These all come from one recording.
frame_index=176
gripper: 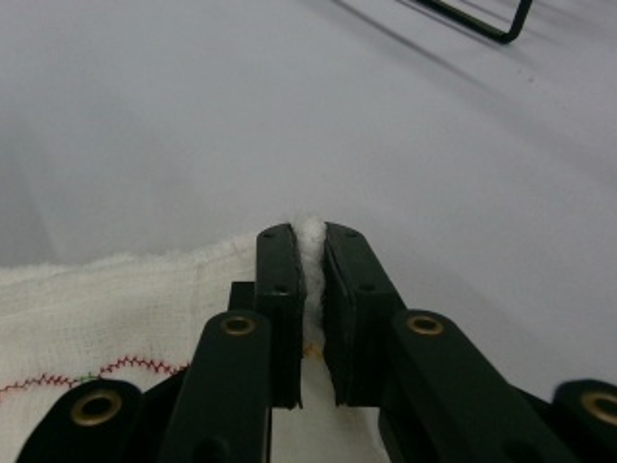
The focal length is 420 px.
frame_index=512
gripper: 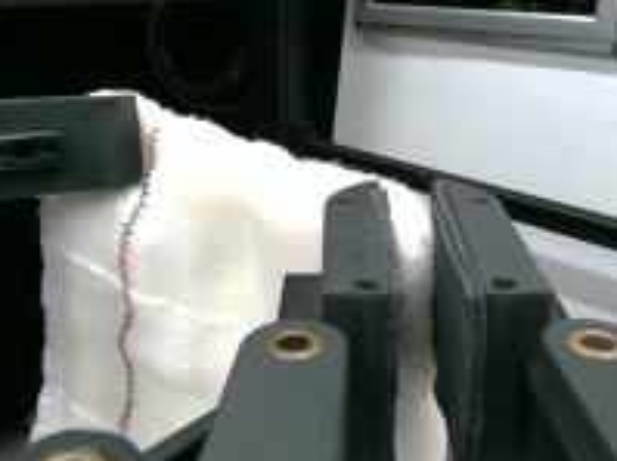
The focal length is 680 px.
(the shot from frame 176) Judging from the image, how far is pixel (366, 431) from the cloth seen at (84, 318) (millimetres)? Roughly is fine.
70mm
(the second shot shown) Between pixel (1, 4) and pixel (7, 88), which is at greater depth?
pixel (7, 88)
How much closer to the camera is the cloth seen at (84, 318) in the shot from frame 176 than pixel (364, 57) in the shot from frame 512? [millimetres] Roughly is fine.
1461mm
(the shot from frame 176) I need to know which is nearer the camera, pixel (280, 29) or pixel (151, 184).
pixel (151, 184)
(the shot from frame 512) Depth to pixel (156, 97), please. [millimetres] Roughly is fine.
1382mm
